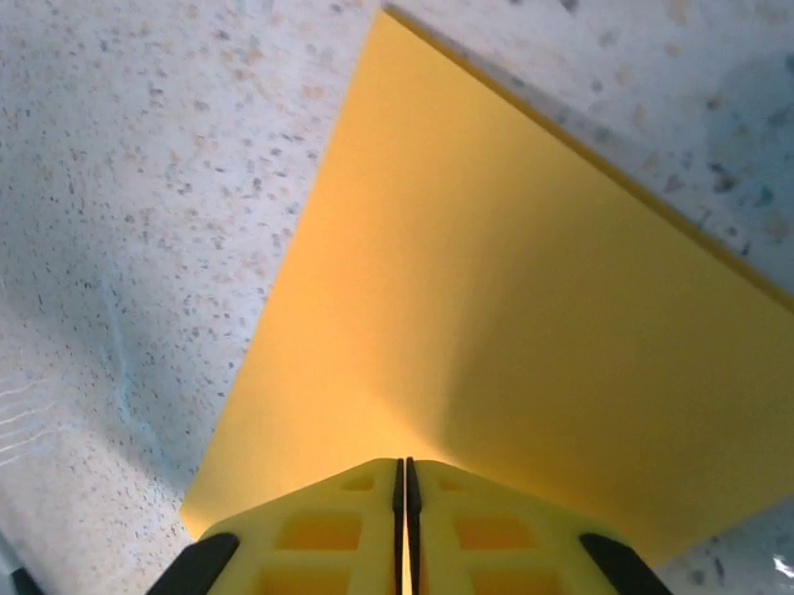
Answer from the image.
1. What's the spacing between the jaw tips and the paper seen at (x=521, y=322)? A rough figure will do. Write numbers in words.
Four centimetres.
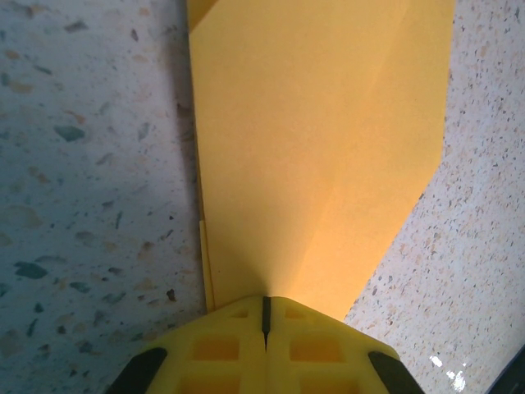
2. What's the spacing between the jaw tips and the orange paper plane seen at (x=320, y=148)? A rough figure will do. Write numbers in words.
Five centimetres.
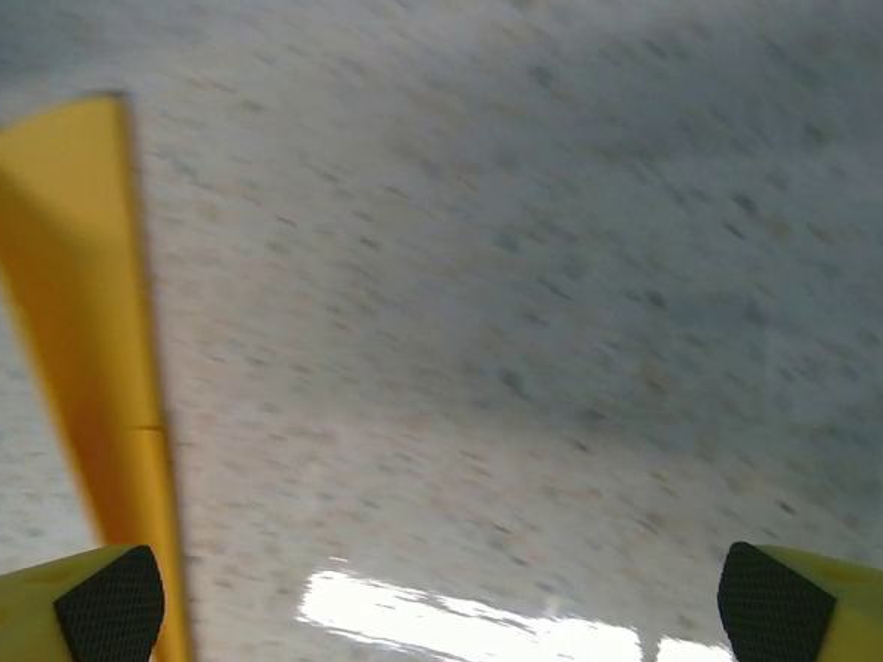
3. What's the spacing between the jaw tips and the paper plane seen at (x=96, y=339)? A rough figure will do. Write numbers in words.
Fourteen centimetres.
